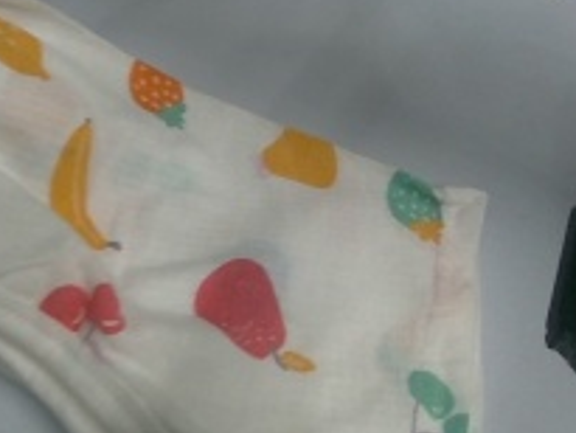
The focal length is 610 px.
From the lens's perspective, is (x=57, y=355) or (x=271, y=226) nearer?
(x=57, y=355)

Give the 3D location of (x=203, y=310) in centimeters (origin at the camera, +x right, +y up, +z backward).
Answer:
(-2.7, -3.0, -19.5)

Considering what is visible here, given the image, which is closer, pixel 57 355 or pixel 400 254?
pixel 57 355

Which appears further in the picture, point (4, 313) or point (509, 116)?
point (509, 116)

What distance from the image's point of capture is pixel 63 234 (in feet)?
0.597

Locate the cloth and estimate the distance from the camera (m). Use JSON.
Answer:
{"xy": [164, 215], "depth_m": 0.212}

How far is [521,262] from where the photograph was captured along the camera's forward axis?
0.839 ft

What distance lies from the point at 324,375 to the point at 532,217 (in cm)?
12.7

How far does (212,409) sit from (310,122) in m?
0.135

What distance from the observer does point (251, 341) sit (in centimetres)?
19.5

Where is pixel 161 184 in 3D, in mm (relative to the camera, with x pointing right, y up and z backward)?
(-46, 12, -218)

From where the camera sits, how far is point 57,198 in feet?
0.615

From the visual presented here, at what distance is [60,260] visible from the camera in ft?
0.578

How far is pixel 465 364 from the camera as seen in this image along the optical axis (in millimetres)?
217

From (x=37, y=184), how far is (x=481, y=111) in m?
0.212

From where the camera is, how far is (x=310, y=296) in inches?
8.44

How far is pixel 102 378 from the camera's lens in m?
0.166

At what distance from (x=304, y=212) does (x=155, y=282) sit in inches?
2.58
